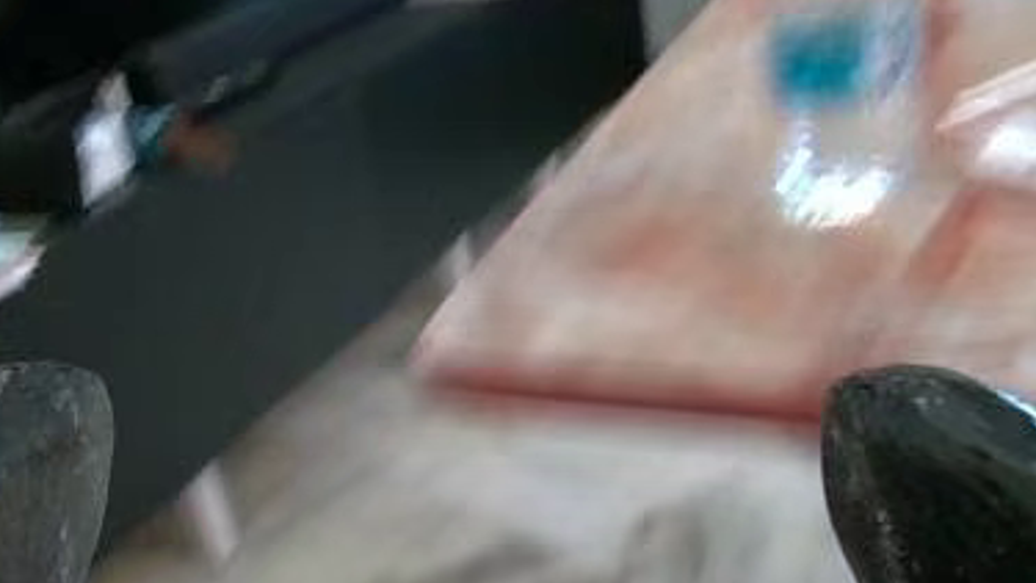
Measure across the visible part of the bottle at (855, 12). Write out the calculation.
Actual size ≈ 5.3 cm
Opposite edges: (772, 12), (921, 12)
Size in the image = 921 − 772 = 149 px
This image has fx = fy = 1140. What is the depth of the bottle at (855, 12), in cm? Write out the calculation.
Distance from the camera = focal length × actual size ÷ size in the image = 1140 × 5.3 ÷ 149 = 40.6 cm
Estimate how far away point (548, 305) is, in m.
0.42
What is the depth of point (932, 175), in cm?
43.4
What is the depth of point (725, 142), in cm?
51.5
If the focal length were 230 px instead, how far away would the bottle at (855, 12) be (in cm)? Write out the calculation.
Distance from the camera = focal length × actual size ÷ size in the image = 230 × 5.3 ÷ 149 = 8.2 cm
